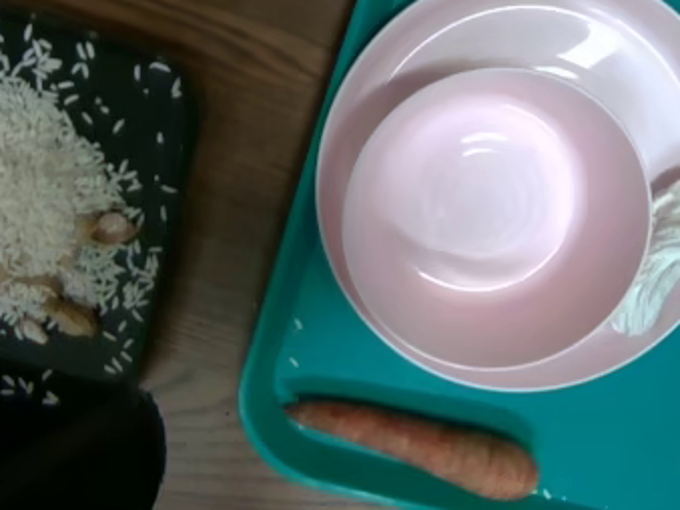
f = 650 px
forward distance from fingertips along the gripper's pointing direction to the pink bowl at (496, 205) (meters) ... 0.189
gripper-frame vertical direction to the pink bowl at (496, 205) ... down
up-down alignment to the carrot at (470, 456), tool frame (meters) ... 0.170 down
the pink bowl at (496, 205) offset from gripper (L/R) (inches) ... 1.2 right
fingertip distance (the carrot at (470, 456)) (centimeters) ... 22.6
